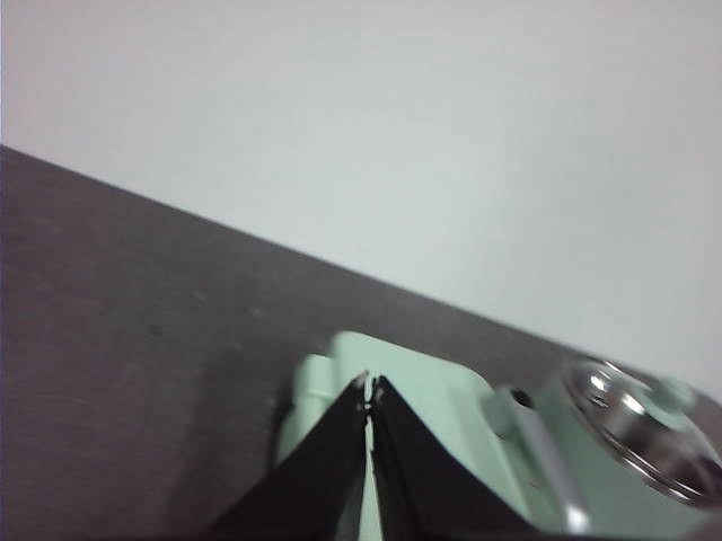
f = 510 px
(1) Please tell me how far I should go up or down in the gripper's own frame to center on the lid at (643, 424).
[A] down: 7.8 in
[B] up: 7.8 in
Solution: [A] down: 7.8 in
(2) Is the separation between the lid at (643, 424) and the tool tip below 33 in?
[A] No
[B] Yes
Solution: [B] Yes
